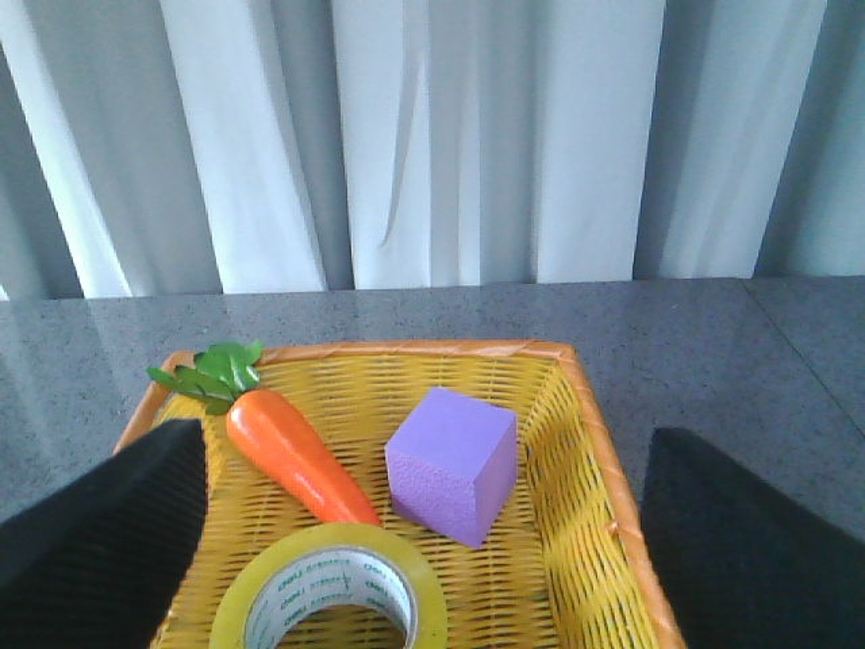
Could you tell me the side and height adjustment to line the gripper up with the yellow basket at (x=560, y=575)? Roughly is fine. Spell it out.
Right by three inches; down by eight inches
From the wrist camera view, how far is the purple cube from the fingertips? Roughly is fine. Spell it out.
Eleven inches
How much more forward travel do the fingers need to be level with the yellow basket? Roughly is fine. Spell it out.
Eight inches
